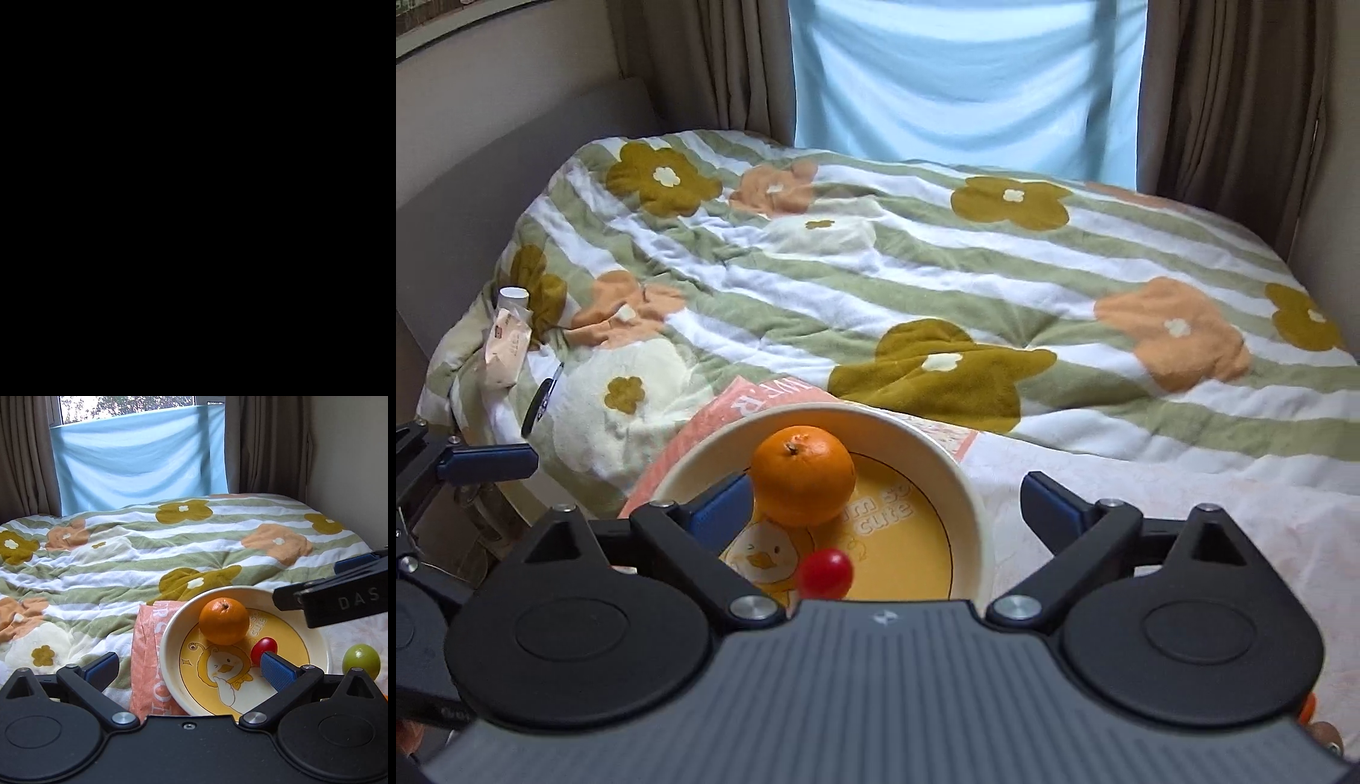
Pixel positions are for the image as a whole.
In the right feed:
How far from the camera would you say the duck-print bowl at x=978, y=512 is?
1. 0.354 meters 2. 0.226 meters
2. 0.226 meters
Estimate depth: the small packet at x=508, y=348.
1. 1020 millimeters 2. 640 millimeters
2. 640 millimeters
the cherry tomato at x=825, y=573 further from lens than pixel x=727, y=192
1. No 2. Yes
1. No
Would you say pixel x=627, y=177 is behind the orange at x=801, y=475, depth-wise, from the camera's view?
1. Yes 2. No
1. Yes
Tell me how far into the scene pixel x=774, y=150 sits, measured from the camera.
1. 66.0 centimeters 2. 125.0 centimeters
2. 125.0 centimeters
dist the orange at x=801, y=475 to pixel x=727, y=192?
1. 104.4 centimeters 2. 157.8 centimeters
1. 104.4 centimeters
